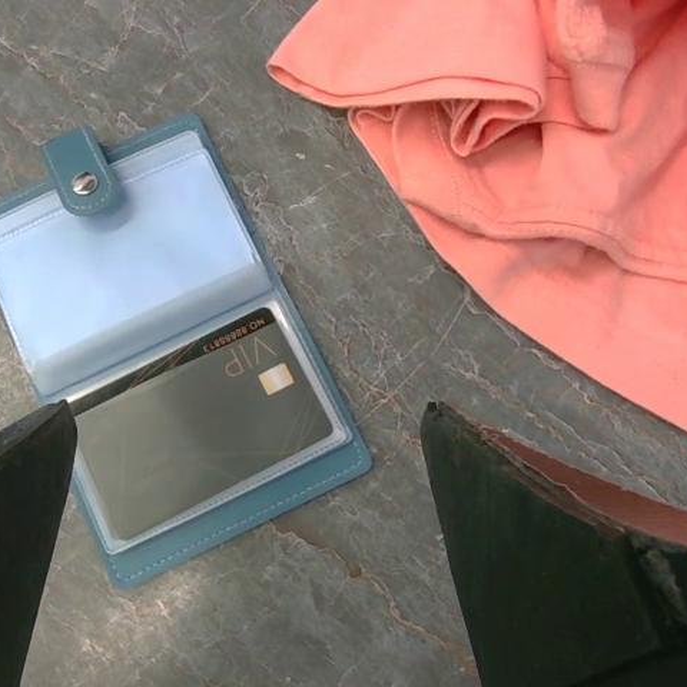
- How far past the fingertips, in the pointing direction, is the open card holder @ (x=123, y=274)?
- 8.6 centimeters
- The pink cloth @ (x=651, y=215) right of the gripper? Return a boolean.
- true
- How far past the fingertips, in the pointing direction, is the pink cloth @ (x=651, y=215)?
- 10.5 centimeters
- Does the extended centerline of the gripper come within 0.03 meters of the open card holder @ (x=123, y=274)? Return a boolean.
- false
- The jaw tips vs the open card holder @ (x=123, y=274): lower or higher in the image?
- lower
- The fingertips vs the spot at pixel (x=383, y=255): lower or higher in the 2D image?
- lower
